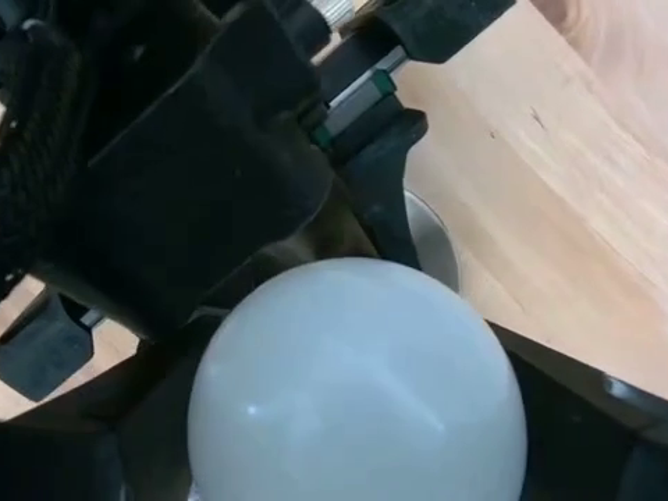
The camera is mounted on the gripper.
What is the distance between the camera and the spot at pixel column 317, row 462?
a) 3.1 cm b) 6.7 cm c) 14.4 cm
b

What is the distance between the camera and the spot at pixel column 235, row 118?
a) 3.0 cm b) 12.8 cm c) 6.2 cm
c

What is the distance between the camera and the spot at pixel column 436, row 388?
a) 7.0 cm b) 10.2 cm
a

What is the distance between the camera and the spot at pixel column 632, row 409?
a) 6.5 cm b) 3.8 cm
a

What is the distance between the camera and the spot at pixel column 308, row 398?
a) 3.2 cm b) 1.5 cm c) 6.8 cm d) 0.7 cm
c

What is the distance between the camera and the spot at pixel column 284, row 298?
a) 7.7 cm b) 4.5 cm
a

